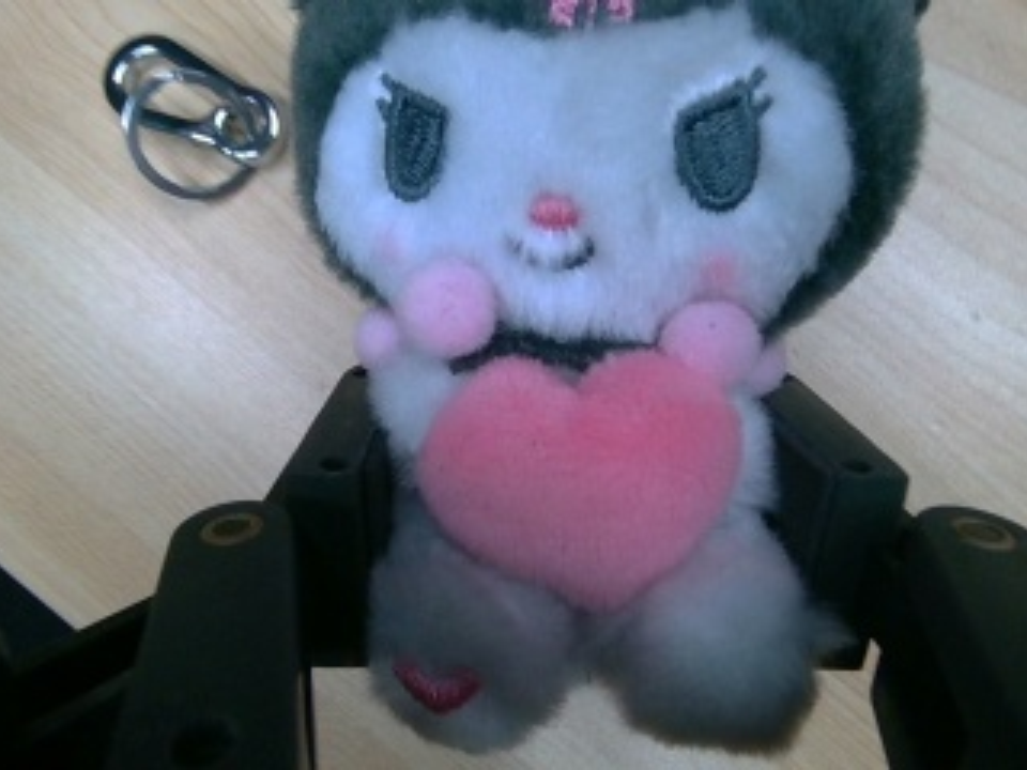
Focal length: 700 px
Prompt: If the silver carabiner stays put and the pink heart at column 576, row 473 is nudged so they touch, which way is the pink heart nudged, right or left, as the camera sees it?
Response: left

Prompt: Seen from the camera, is the motion right or left when the hand shifts sideways from where the pink heart is to where the silver carabiner is?
Response: left

Prompt: Suppose the wrist-camera picture is spun 180 degrees. Of the pink heart or the silver carabiner, which ends up closer to the image's bottom?
Response: the silver carabiner

